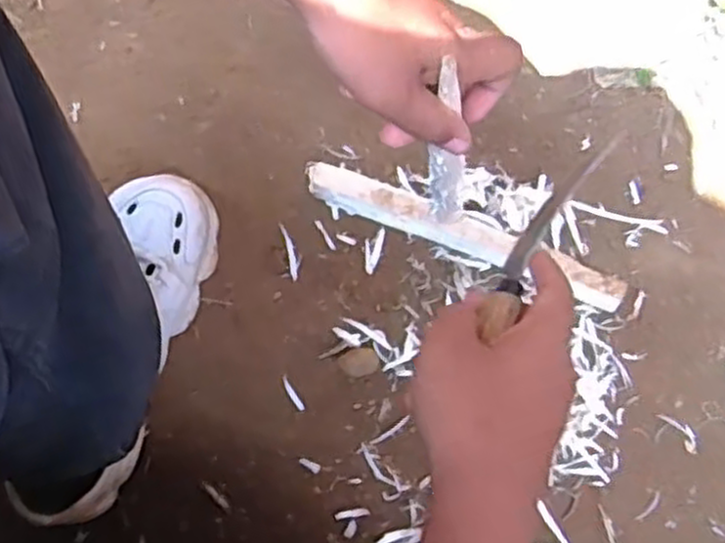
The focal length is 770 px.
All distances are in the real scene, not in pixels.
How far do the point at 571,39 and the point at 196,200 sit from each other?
40.4cm

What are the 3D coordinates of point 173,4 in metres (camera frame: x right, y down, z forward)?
(-0.177, -0.250, 0.725)

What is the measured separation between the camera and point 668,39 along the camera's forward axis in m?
0.762

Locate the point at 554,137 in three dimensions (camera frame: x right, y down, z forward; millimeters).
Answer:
(181, -127, 731)

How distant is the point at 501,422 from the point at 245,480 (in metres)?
0.380

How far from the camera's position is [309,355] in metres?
0.640

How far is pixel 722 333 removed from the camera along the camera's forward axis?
666mm

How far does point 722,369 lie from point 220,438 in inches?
16.84

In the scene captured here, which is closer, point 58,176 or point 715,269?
point 58,176

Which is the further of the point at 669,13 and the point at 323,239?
the point at 669,13

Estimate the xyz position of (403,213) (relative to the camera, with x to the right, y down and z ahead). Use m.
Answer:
(0.034, -0.048, 0.641)

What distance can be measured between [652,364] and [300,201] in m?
0.323

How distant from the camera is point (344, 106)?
67.6cm

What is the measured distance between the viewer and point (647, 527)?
632 mm

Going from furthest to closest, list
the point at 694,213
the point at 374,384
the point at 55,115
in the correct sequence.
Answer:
the point at 694,213, the point at 374,384, the point at 55,115

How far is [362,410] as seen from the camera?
0.642 metres

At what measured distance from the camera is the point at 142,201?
0.613 m

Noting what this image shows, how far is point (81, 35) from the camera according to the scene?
0.732 metres

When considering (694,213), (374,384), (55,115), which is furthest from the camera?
(694,213)

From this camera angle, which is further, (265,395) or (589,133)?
(589,133)

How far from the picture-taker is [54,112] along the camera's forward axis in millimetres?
371

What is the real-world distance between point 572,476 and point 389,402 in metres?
0.160

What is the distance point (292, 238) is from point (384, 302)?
96mm
